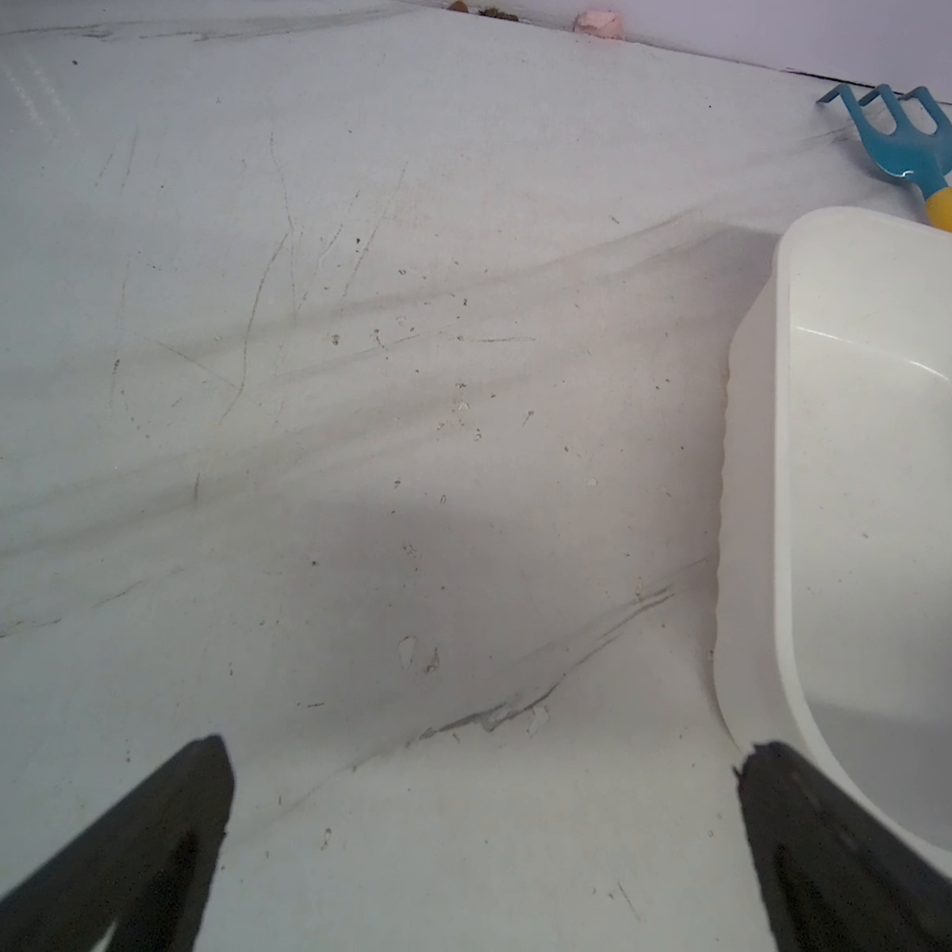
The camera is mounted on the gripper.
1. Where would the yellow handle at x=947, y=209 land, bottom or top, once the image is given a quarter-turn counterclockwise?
Top
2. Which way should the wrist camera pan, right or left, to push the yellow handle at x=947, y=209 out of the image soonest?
Left
